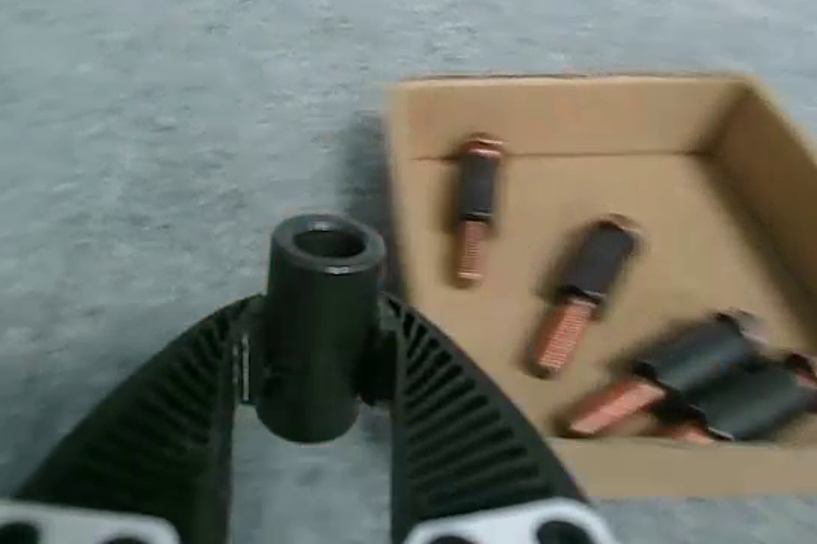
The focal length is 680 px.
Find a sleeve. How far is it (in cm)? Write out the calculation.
Location: (323, 309)
Opposite edges: (289, 438), (342, 217)
Apparent size = sqrt((342 - 289)^2 + (438 - 217)^2) = 227 px
Real size ≈ 4.0 cm
Depth = focal length * real size / apparent size = 680 * 4.0 / 227 = 12.0 cm
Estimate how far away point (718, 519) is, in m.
0.189
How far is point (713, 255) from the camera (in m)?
0.259
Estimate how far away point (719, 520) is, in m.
0.189
